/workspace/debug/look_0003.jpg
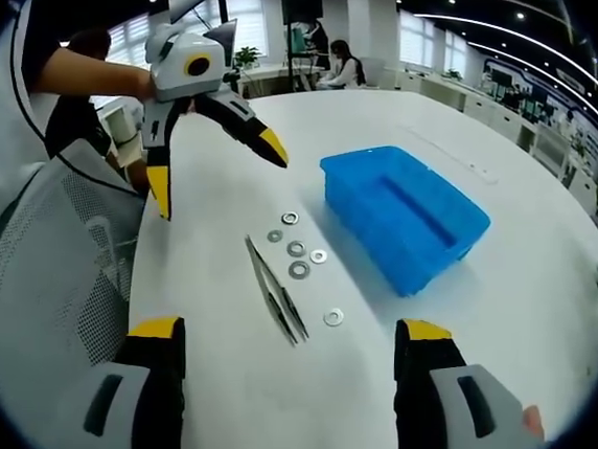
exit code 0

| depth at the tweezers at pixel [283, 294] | 18 centimeters |
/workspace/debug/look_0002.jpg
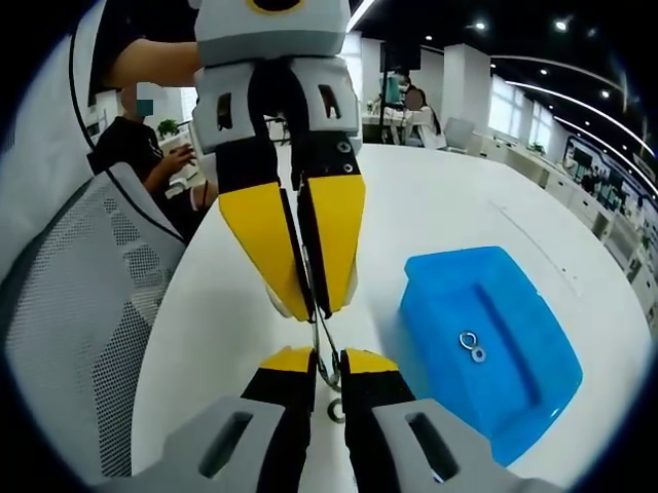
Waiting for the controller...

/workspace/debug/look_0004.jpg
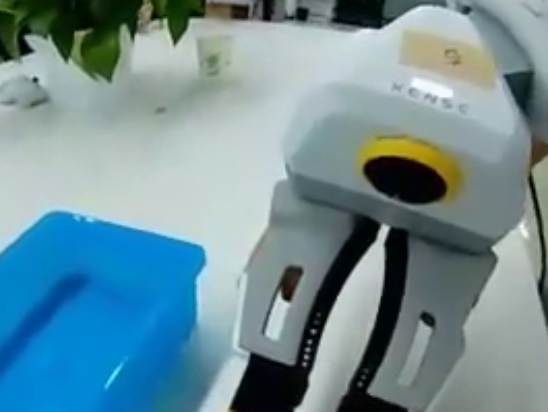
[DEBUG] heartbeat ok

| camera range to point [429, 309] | 14 centimeters |
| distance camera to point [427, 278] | 14 centimeters |
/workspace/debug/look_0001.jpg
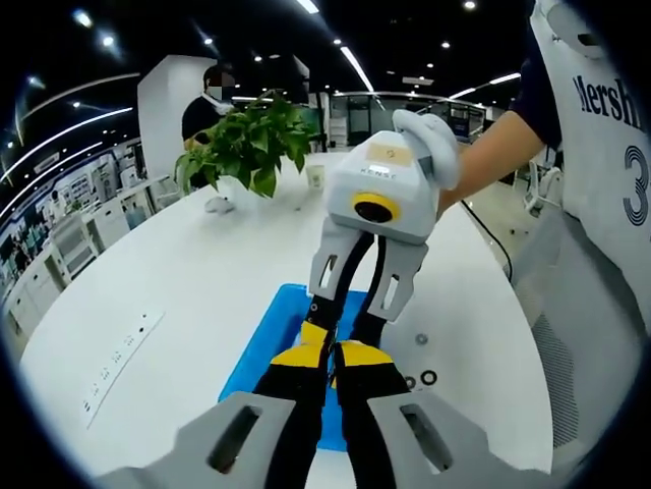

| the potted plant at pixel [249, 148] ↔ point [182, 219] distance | 40 centimeters |
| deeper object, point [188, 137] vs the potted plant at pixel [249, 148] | point [188, 137] |
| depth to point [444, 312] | 26 centimeters |
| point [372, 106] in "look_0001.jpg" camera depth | 505 centimeters |
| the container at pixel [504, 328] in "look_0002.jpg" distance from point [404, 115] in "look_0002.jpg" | 228 centimeters |
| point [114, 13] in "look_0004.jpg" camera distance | 51 centimeters |
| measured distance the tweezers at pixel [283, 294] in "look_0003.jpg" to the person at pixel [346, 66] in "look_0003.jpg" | 243 centimeters |
